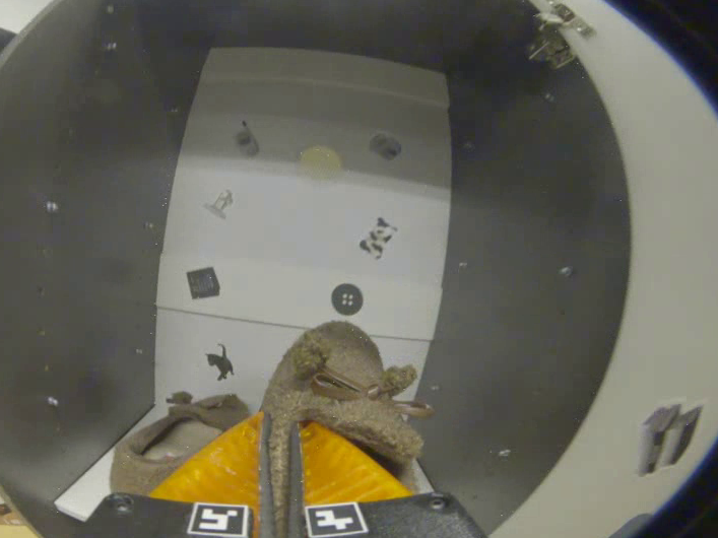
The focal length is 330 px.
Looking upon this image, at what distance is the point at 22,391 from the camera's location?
0.358ft

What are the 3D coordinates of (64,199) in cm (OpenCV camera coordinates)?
(-20.0, -6.3, 15.5)

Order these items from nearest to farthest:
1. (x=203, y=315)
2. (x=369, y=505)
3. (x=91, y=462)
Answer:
(x=369, y=505) → (x=91, y=462) → (x=203, y=315)

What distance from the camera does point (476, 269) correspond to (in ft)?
1.089

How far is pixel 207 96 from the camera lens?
33.8 cm

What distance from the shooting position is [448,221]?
390mm

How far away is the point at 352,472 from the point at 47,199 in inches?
9.71

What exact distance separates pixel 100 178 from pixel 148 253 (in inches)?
5.04

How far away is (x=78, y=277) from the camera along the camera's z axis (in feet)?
0.597

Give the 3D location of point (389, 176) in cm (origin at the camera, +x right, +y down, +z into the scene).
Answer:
(4.1, -12.5, 37.4)

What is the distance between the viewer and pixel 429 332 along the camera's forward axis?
387mm

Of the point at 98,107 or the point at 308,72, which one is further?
the point at 308,72

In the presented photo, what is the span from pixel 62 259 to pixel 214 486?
209 millimetres

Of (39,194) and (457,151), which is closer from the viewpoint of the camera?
(39,194)

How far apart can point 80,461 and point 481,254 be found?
45.3cm

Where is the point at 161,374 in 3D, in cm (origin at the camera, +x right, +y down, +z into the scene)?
(-23.4, 14.9, 32.6)

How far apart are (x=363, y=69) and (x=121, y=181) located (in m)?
0.352

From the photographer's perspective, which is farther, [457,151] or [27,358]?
[457,151]

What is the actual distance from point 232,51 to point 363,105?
216mm

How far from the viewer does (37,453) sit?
0.105m

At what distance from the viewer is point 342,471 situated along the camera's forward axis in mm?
89

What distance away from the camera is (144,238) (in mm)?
286

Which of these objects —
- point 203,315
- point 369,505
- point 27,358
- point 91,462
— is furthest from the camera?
point 203,315
